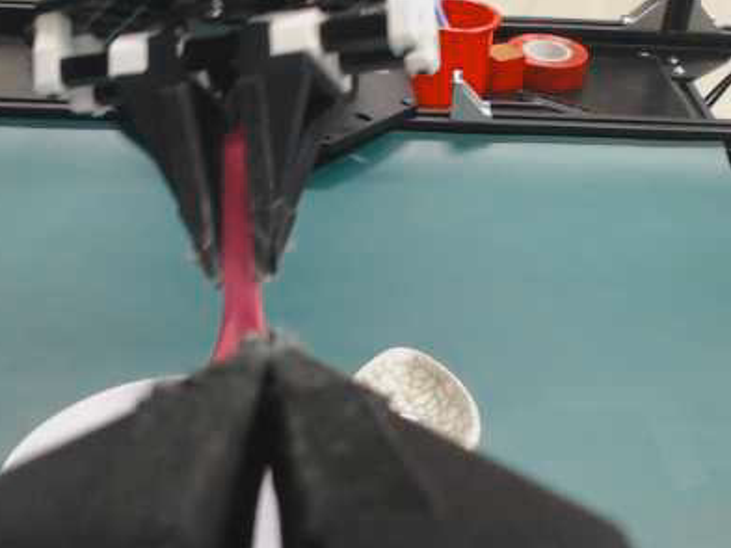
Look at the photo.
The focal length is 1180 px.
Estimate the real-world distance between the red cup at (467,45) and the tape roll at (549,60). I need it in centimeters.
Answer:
7.1 centimeters
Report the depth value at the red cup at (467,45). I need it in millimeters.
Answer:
822 millimeters
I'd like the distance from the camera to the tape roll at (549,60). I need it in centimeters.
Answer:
85.9 centimeters
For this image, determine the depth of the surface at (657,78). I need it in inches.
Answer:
35.4 inches
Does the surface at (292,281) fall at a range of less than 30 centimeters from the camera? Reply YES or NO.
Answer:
NO
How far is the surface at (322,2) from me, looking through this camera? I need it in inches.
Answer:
14.3 inches
